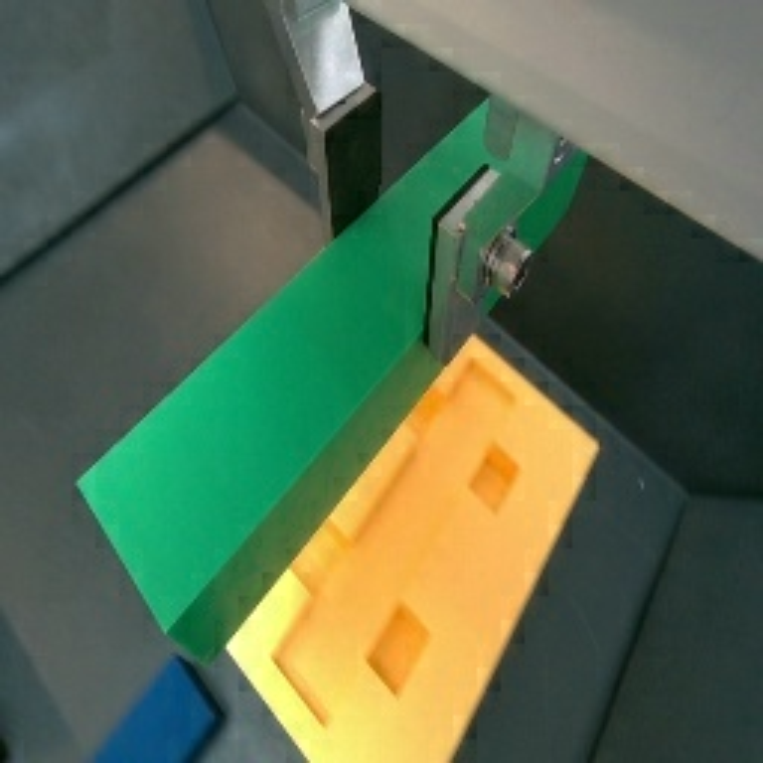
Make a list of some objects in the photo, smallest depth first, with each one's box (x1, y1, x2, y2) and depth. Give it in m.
1. blue block: [95, 659, 221, 763], 0.258 m
2. yellow block with slots: [229, 337, 599, 763], 0.274 m

